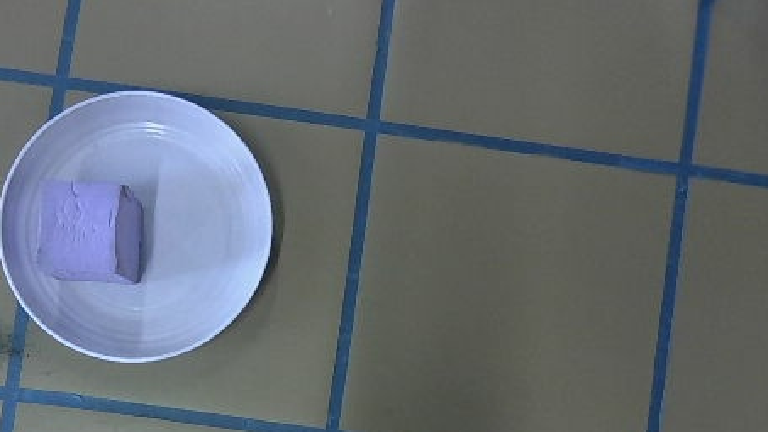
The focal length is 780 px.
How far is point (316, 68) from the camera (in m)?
0.606
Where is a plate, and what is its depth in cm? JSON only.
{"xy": [182, 160], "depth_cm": 59.5}
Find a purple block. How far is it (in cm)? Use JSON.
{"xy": [90, 221], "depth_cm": 53.1}
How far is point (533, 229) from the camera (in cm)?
60.1
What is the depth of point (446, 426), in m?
0.590
